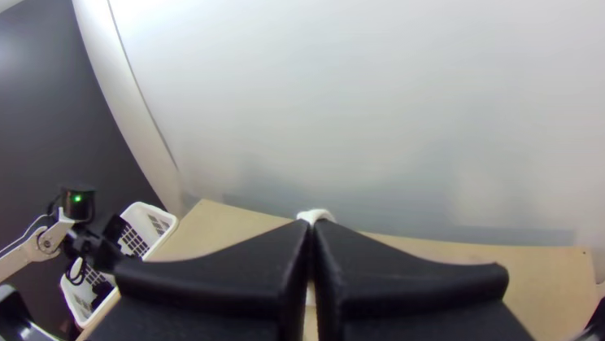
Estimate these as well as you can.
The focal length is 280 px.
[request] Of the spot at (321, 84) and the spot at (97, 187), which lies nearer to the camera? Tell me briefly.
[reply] The spot at (321, 84) is closer.
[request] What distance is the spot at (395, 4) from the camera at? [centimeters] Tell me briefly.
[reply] Roughly 43.5 centimetres.
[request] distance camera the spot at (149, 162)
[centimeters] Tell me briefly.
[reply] It's roughly 147.2 centimetres from the lens.
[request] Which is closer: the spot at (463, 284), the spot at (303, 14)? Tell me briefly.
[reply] It looks like the spot at (463, 284) is nearer.
